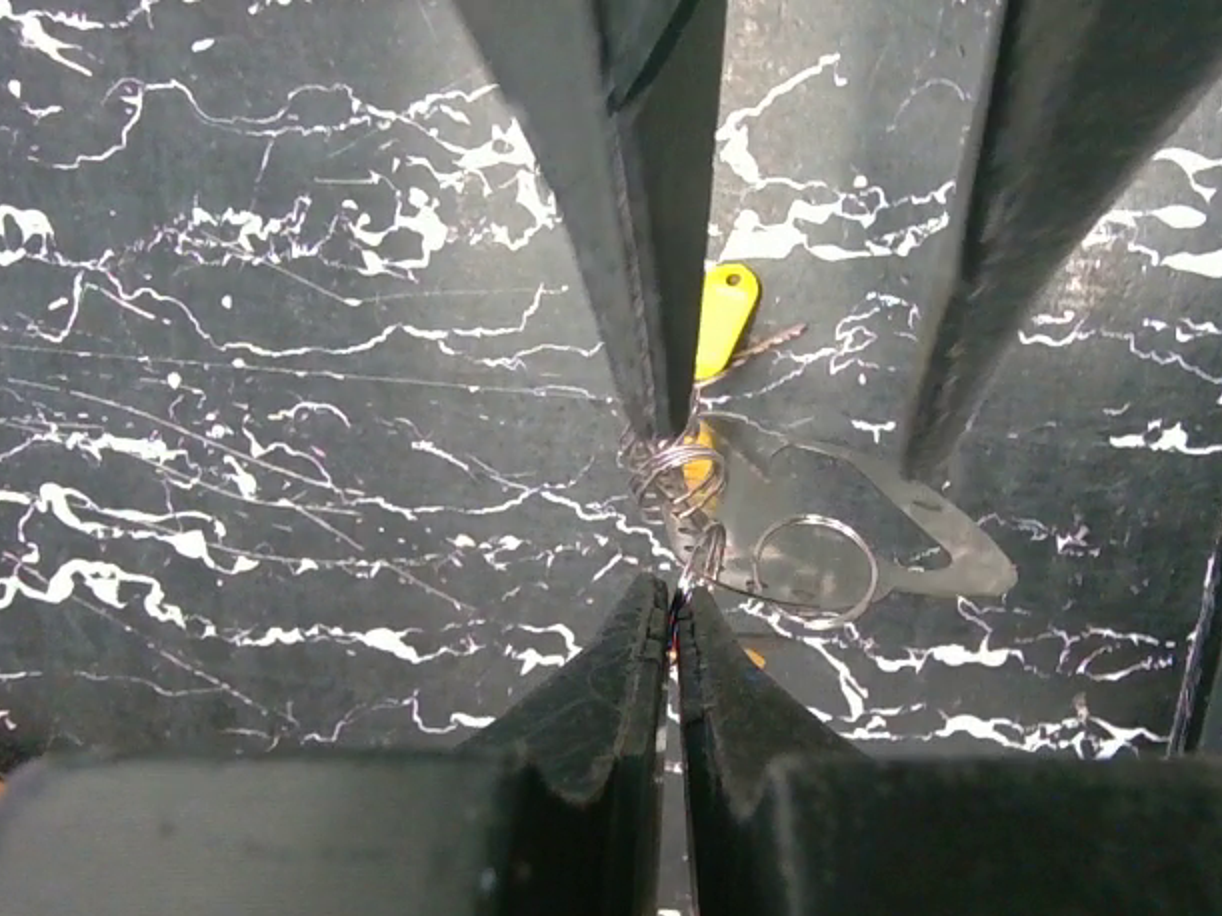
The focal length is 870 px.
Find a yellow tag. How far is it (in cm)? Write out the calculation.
Position in the image: (733, 285)
Edges: (722, 371), (734, 264)
Size in pixels = √((734 - 722)² + (371 - 264)²) = 108 px
True size ≈ 4.1 cm
Depth = focal length · true size / size in pixels = 870 · 4.1 / 108 = 33.0 cm
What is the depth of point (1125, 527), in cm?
33.0
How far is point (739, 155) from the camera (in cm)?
32.0
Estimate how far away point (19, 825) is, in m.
0.032
